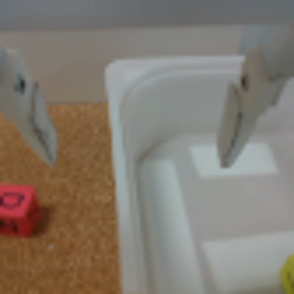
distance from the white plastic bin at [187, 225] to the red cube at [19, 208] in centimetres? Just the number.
16.0

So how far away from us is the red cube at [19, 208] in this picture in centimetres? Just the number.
33.5

